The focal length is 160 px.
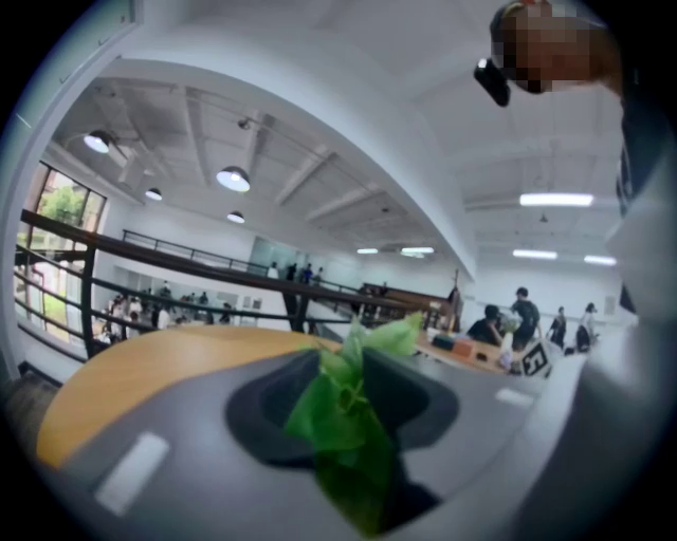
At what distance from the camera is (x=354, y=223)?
546.2cm

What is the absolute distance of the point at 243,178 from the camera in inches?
72.83

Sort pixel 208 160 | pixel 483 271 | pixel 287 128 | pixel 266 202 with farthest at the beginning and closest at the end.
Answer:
pixel 266 202 > pixel 483 271 > pixel 208 160 > pixel 287 128

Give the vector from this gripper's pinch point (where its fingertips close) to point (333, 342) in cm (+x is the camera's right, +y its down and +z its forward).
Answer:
(-3.9, 31.7, 67.6)

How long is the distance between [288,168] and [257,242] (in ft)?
9.532

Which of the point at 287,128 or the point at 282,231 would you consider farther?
the point at 282,231

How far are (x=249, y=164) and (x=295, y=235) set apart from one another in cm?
316.1

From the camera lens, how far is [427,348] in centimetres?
103.1

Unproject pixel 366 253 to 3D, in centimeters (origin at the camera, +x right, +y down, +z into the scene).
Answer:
(117.8, -82.7, 691.2)

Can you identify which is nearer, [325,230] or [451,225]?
[451,225]

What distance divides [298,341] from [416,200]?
70.41 inches

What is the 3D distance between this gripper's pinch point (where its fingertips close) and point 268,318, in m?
0.941

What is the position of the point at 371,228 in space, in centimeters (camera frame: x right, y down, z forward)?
(113.8, -153.2, 548.3)

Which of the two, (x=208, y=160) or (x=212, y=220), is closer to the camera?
(x=208, y=160)

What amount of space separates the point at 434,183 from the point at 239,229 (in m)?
5.702

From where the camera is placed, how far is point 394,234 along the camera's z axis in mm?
5417

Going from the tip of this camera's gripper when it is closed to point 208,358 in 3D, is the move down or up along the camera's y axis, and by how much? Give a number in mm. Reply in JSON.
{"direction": "down", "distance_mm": 199}

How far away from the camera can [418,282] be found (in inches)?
205.00

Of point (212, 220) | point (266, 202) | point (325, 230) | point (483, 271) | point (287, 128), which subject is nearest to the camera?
point (287, 128)

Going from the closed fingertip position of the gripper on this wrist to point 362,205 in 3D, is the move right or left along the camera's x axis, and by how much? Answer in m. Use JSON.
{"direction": "right", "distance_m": 0.626}

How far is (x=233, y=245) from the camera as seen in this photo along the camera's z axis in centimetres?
484.9

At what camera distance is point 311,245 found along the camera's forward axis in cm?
635.9

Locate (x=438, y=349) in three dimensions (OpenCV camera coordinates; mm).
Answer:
(735, 579, 1009)

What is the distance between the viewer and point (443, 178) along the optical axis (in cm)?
220.3

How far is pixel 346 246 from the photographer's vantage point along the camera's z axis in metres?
6.967

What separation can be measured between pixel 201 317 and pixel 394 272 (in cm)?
626.7

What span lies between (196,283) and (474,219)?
8064 mm
